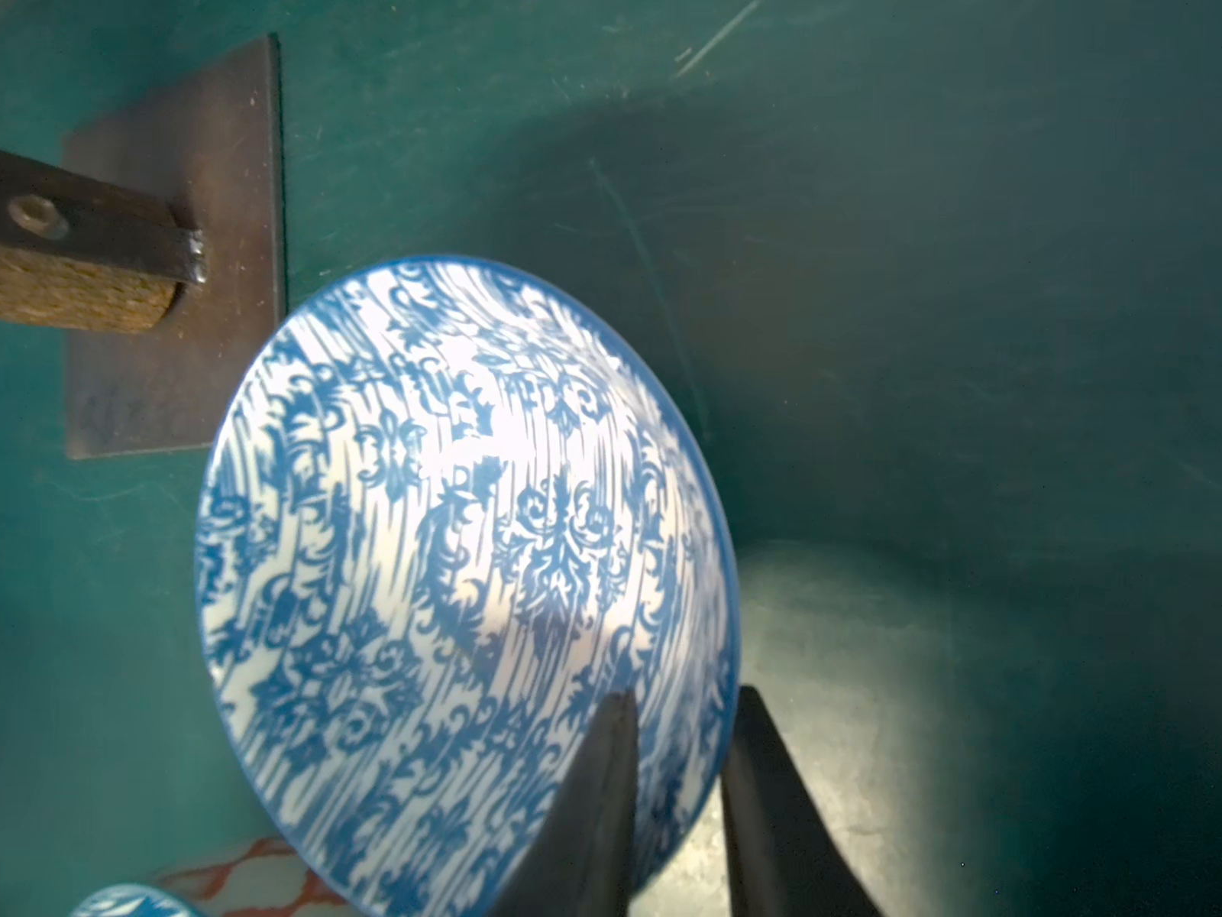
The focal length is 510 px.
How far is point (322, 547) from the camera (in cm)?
12.8
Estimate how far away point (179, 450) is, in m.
0.22
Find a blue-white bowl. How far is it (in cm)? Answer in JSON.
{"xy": [463, 545], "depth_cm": 13.8}
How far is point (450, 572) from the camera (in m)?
0.14
